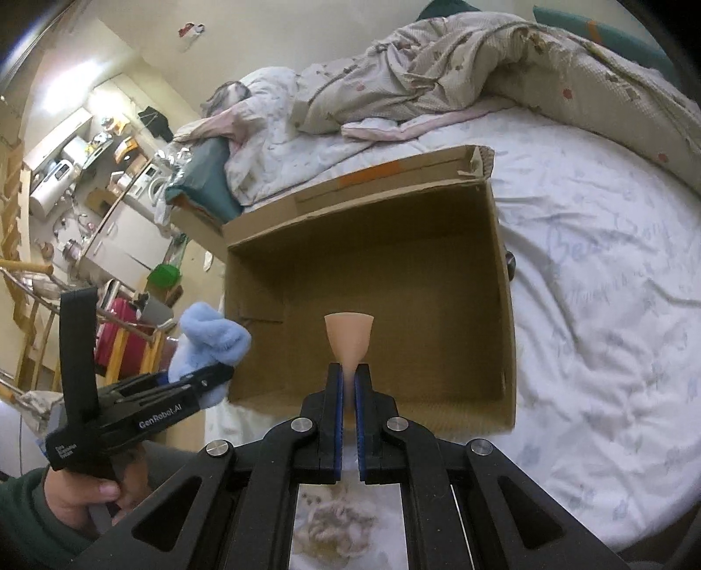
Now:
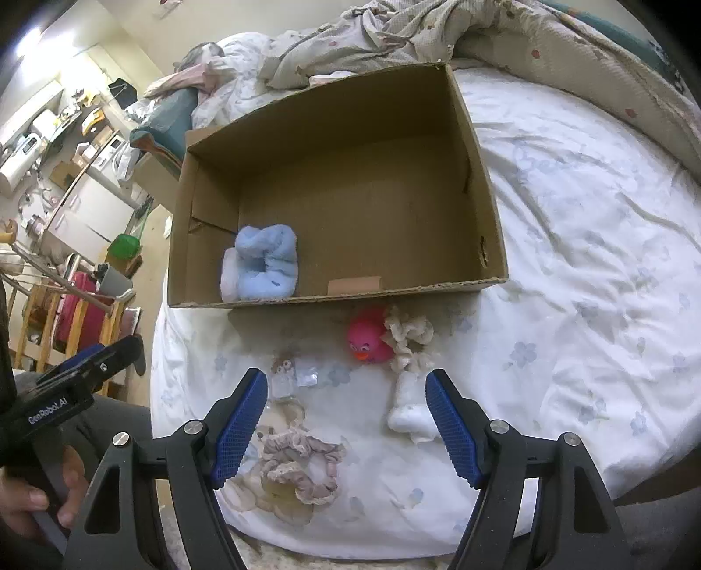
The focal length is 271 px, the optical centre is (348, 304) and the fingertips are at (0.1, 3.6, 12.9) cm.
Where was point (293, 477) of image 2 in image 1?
[336, 539]
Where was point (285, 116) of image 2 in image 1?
[322, 224]
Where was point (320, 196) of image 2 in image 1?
[361, 299]
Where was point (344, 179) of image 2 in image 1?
[383, 282]
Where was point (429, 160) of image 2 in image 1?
[464, 266]
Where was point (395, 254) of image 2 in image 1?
[428, 367]
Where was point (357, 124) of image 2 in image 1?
[395, 229]
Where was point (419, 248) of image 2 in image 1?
[450, 361]
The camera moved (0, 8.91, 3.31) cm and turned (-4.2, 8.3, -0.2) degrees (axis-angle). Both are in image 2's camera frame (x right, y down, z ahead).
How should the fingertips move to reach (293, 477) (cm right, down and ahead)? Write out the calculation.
Same point in image 1: (336, 539)
Lens distortion: too large to triangulate
Estimated depth ≈ 18.0 cm
Right of the camera ≈ -4.4 cm
Down from the camera ≈ 13.8 cm
Offset = (right, down, depth) − fingertips = (-4.4, 13.8, 18.0) − (0.1, 3.6, 12.9) = (-4.5, 10.2, 5.1) cm
Between the fingers? no
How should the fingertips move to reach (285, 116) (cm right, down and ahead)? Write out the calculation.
Same point in image 1: (322, 224)
Lens distortion: too large to triangulate
Estimated depth ≈ 21.0 cm
Right of the camera ≈ -6.2 cm
Down from the camera ≈ -18.2 cm
Offset = (right, down, depth) − fingertips = (-6.2, -18.2, 21.0) − (0.1, 3.6, 12.9) = (-6.3, -21.8, 8.1) cm
Between the fingers? no
